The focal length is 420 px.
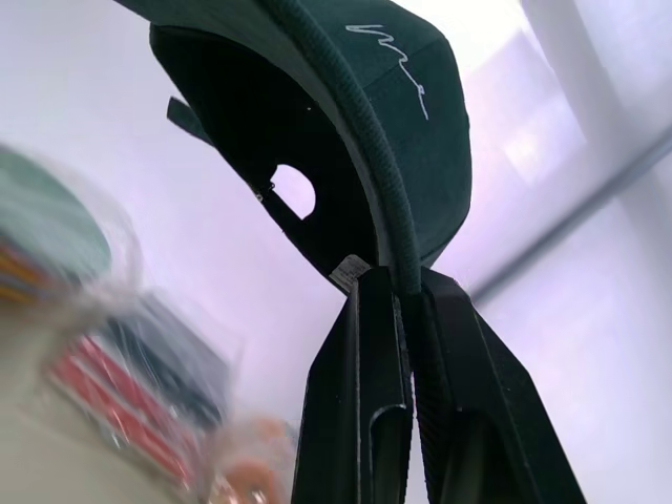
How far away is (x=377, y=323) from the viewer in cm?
7.4

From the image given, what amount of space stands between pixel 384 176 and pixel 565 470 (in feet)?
0.18

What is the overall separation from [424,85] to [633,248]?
932 mm

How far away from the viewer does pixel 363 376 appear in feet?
0.21

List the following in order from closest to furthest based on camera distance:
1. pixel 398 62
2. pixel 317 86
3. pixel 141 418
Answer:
1. pixel 317 86
2. pixel 398 62
3. pixel 141 418

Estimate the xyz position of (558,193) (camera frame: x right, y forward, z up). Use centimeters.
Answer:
(44.5, 80.6, 11.3)

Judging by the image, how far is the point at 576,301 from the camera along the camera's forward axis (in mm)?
856

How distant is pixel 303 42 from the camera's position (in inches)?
2.90

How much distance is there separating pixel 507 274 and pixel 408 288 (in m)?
0.81

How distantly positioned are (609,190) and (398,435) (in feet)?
3.11

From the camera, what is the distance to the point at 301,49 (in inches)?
2.94

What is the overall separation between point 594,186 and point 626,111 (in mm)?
149

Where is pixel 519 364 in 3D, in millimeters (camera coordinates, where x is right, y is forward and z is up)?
(30, 67, -18)

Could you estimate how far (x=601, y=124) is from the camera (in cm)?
78.9

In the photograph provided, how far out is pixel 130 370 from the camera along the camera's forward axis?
18.63 inches

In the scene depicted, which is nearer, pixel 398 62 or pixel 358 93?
pixel 358 93

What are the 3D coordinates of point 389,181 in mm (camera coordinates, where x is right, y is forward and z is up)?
(11, 79, 13)

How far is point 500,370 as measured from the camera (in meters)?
0.07

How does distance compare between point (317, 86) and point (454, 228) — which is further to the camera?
point (454, 228)

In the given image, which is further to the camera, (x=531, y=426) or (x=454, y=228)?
(x=454, y=228)

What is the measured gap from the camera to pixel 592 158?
80.3 centimetres

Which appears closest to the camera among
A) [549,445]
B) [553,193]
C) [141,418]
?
[549,445]

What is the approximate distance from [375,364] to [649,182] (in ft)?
3.30
